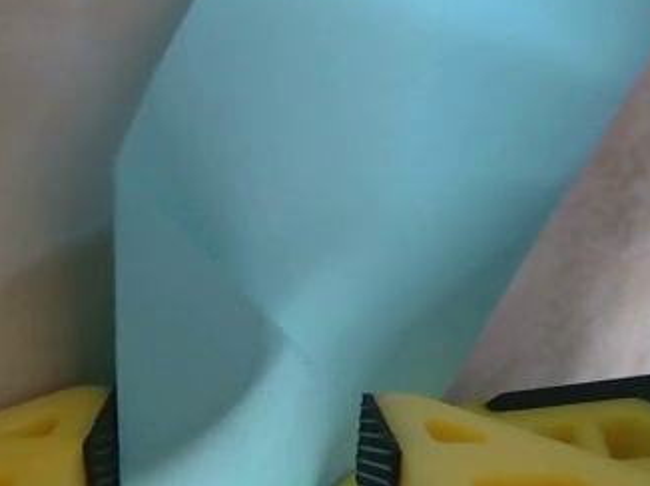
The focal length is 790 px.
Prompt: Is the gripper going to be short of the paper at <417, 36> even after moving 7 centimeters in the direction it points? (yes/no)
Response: No

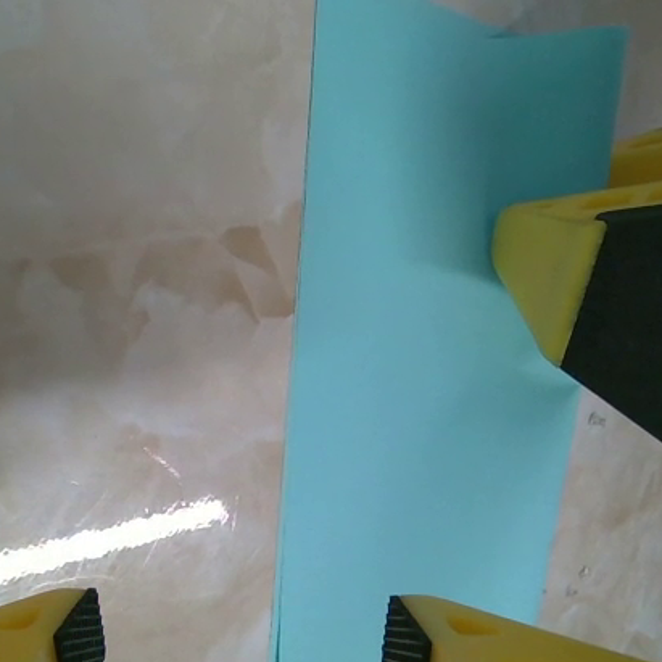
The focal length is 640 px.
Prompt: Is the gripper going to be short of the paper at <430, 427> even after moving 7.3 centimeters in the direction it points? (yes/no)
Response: Yes

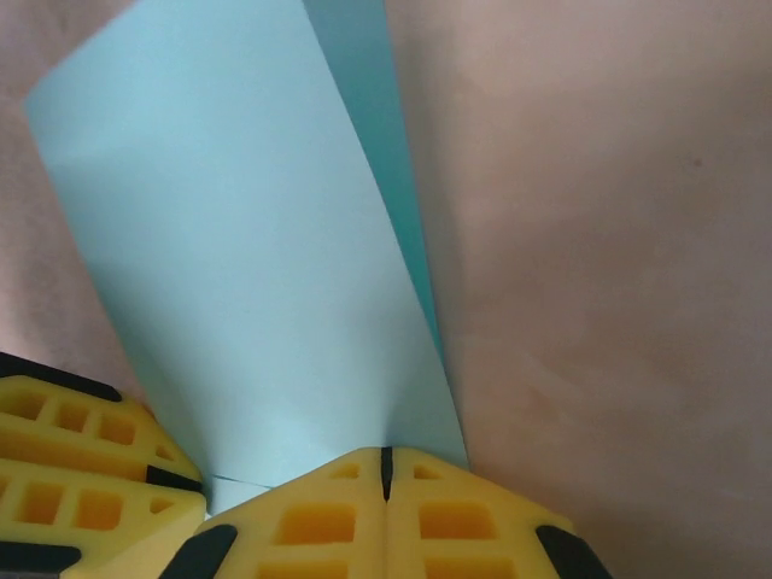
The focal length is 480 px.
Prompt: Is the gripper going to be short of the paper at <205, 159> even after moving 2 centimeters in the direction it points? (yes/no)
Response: Yes

